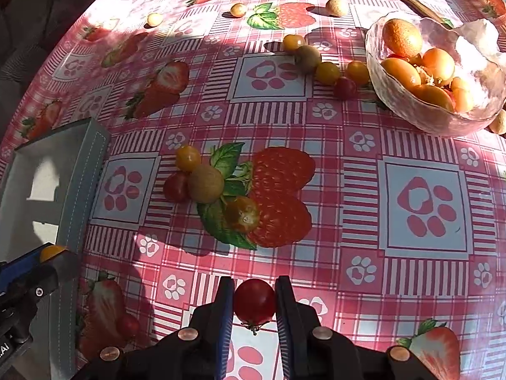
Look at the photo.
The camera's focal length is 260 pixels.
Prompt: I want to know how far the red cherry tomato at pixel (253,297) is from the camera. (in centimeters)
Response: Close to 10.7 centimeters.

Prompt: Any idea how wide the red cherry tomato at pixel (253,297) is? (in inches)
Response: Something like 0.8 inches.

